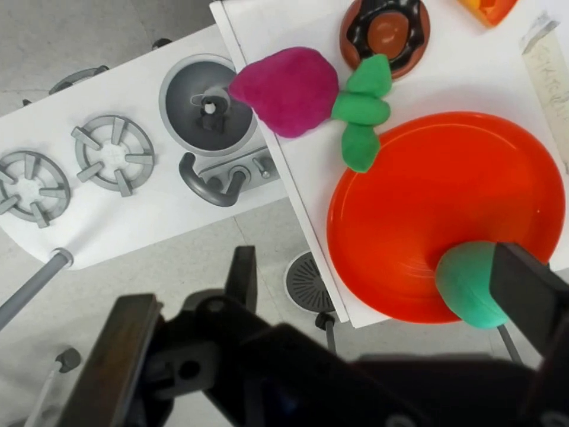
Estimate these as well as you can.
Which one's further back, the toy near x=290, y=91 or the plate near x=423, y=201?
plate
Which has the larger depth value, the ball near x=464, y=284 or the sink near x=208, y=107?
sink
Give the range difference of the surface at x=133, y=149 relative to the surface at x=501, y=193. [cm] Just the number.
39.9
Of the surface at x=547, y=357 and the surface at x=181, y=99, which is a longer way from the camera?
surface at x=181, y=99
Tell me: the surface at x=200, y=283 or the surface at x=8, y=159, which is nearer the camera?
surface at x=8, y=159
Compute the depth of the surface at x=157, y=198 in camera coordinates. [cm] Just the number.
77.6
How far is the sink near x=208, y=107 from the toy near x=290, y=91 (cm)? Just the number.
48.0
